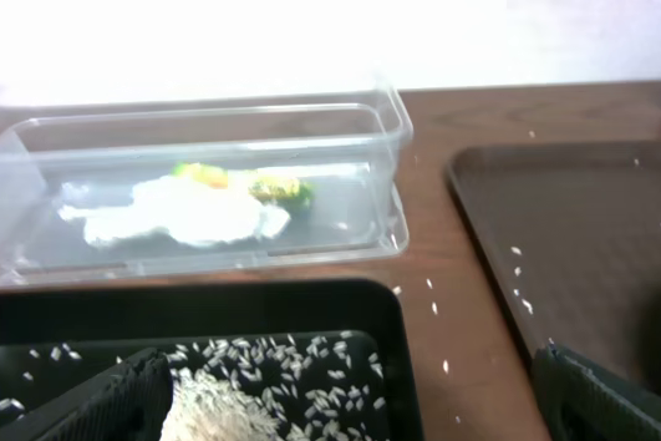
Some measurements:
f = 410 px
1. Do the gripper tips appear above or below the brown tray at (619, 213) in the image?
Below
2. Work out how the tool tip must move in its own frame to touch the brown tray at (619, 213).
Right by 23.5cm, down by 7.2cm and forward by 24.8cm
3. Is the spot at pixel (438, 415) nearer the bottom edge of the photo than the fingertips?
Yes
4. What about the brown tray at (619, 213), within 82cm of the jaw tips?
Yes
